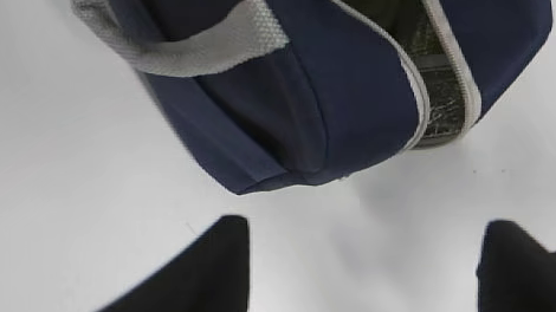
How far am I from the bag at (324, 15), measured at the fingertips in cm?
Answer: 10.0
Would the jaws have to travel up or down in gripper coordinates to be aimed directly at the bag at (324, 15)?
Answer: up
